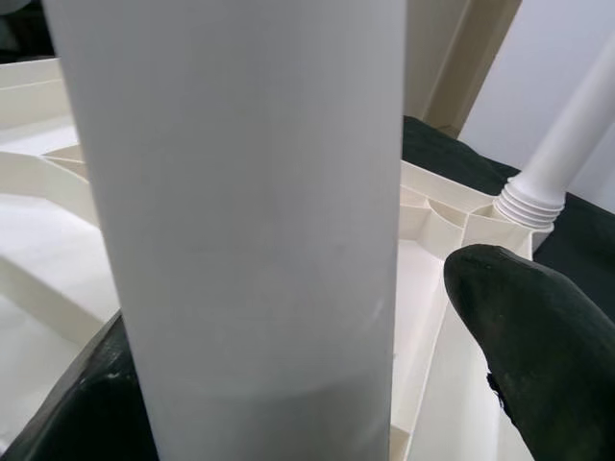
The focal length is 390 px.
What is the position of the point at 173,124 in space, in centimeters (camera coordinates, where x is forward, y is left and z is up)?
(4.3, 1.5, 1.1)

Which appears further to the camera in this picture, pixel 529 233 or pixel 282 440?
pixel 529 233

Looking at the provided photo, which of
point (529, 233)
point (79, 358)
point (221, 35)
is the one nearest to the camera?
point (221, 35)

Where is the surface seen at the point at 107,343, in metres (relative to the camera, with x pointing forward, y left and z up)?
(0.064, 0.033, -0.020)

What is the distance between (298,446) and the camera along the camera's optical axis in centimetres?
5.9

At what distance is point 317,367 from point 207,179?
0.100 ft

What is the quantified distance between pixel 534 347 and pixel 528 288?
0.011 metres

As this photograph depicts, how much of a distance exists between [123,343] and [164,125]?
0.039 metres

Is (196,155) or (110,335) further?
(110,335)

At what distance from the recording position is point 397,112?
51 mm

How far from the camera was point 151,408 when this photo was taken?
0.199 feet

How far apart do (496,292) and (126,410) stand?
0.071 meters

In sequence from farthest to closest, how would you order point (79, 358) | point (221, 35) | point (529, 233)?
point (529, 233) > point (79, 358) > point (221, 35)

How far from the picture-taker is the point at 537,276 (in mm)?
75

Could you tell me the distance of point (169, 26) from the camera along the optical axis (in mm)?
41

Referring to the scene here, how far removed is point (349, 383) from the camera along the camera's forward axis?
58 mm

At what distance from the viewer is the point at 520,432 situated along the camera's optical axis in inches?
2.79

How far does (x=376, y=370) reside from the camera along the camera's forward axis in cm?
6.1

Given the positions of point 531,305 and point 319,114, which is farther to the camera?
point 531,305

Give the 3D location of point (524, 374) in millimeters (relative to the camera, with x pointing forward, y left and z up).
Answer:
(69, -39, -27)

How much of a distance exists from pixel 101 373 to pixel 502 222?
0.317 m

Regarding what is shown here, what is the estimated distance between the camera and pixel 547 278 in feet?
0.242
